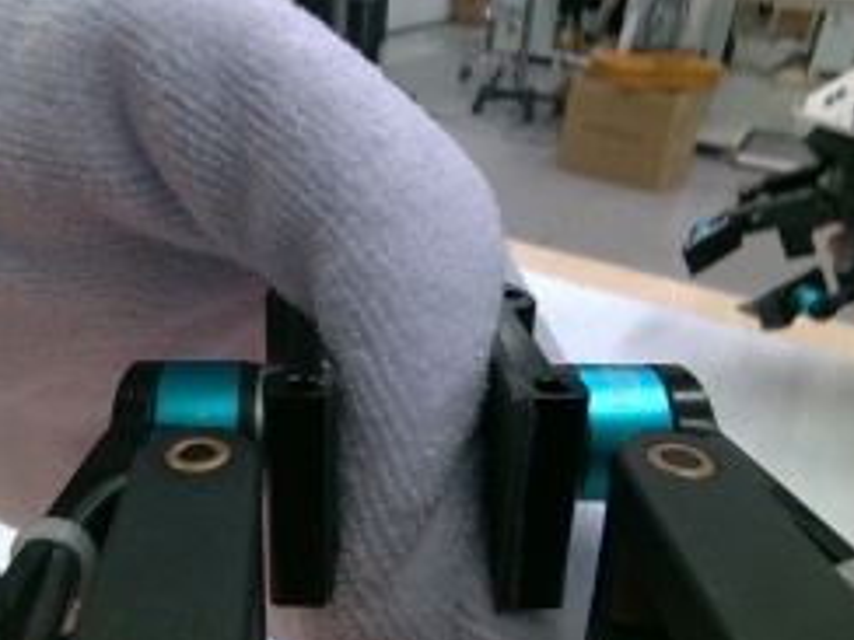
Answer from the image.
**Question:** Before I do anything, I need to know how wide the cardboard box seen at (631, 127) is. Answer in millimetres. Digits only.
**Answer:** 326

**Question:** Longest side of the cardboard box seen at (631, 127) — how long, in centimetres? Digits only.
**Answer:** 46.1

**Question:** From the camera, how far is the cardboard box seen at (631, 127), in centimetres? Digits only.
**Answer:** 274.8

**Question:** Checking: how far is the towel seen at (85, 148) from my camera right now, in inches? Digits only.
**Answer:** 3.3

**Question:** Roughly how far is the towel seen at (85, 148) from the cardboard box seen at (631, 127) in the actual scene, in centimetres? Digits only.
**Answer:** 297.0

